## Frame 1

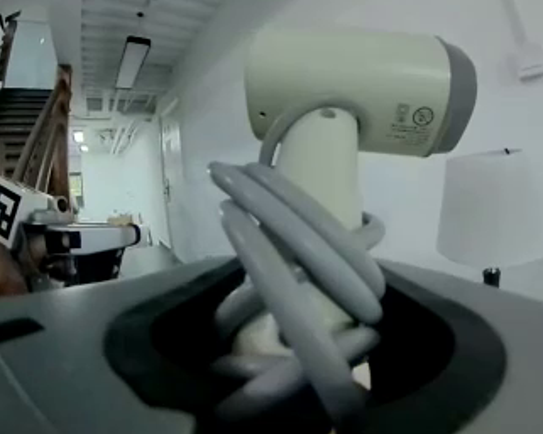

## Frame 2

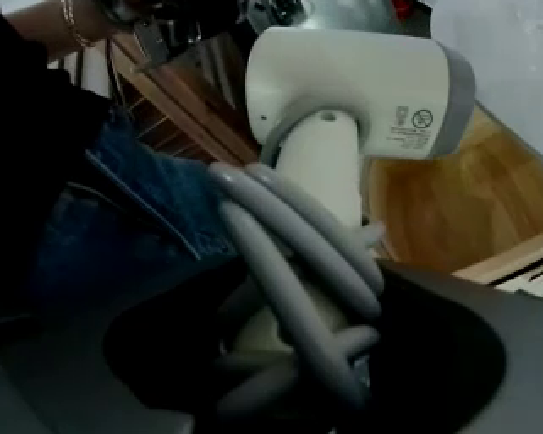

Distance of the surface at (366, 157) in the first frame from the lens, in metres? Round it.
0.97 m
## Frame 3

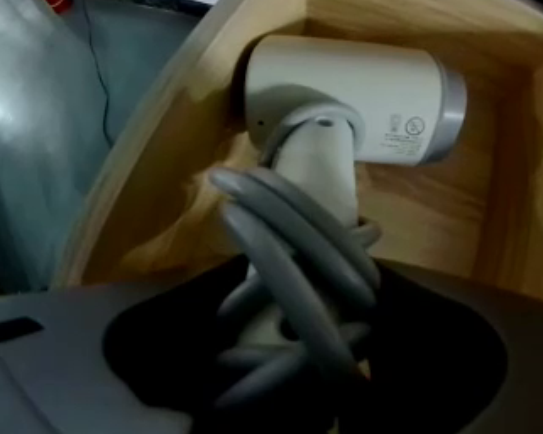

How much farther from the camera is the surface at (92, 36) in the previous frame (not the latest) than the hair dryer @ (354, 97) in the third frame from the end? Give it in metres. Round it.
0.09 m
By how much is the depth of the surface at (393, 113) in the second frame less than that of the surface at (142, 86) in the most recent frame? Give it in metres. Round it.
0.74 m
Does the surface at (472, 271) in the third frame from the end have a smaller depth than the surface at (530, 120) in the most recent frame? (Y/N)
N
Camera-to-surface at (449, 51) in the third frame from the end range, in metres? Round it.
0.09 m
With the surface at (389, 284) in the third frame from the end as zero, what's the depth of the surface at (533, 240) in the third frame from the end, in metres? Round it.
0.21 m
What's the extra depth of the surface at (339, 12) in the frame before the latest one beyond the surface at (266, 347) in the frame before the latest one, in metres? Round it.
1.83 m
